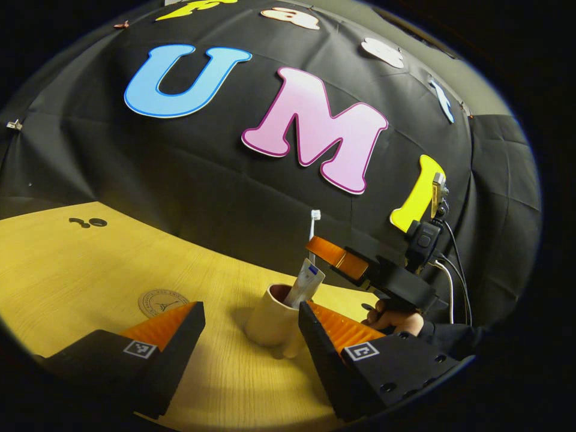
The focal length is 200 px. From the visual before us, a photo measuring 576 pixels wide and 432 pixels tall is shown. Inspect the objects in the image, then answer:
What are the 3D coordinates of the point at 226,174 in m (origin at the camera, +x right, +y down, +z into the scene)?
(-0.144, -0.114, 0.434)

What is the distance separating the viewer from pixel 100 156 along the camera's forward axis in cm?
32.8

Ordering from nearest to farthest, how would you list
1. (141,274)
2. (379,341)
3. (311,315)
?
(379,341)
(311,315)
(141,274)

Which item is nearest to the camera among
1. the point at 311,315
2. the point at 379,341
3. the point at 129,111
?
the point at 379,341

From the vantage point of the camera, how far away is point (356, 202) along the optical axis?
20.26 inches

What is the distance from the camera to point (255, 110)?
0.395 metres

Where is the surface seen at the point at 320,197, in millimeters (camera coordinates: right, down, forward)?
(84, -54, 491)

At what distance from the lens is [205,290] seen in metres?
0.301

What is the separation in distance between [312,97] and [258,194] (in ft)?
1.085

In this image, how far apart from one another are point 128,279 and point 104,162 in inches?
16.61

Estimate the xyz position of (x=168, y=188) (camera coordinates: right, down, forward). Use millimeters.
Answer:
(-300, -85, 418)

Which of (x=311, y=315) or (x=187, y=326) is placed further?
(x=311, y=315)

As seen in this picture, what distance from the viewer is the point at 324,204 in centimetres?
50.0

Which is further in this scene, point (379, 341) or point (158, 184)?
point (158, 184)

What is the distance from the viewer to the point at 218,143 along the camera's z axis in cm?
40.4

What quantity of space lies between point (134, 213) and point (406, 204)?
0.839m

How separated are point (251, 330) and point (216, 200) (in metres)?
0.347

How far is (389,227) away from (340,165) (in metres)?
0.277

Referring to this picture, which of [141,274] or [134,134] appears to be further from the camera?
[134,134]

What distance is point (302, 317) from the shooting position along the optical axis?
0.134 meters

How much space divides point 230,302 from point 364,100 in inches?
26.47

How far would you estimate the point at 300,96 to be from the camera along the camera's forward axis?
1.329 ft

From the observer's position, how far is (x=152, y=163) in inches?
15.19
